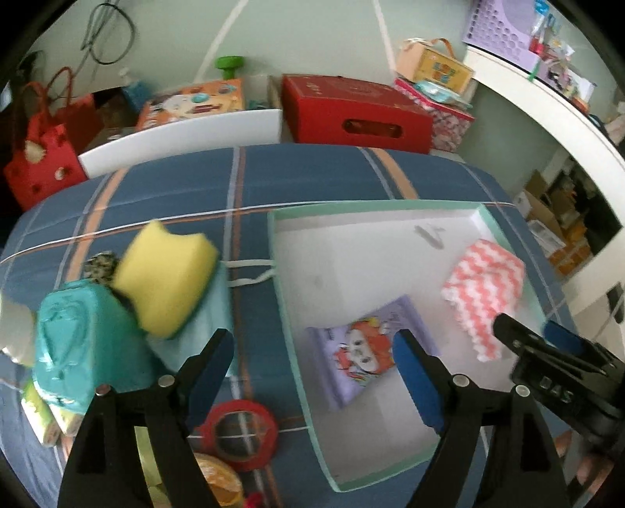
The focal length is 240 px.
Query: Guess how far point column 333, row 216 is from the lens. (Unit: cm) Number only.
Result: 23.5
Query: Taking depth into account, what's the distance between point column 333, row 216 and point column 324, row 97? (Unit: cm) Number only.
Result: 31.5
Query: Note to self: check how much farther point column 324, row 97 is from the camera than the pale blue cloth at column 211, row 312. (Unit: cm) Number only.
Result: 21.9
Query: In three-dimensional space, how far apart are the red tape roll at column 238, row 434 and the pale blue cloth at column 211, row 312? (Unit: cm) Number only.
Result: 9.4
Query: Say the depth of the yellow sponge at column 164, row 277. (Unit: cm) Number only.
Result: 13.9
